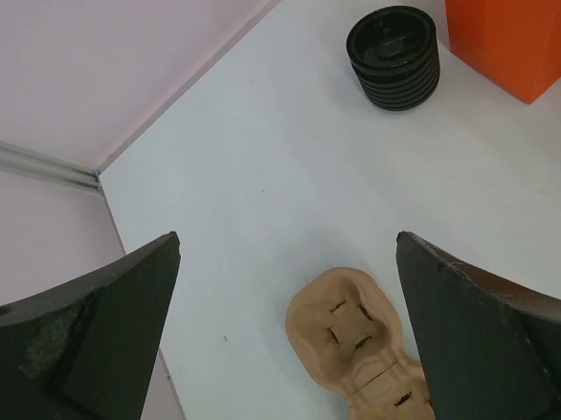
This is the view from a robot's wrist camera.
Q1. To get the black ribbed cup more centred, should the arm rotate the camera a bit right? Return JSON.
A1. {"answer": "yes"}

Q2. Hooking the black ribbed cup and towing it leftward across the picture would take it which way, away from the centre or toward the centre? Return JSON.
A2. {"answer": "toward the centre"}

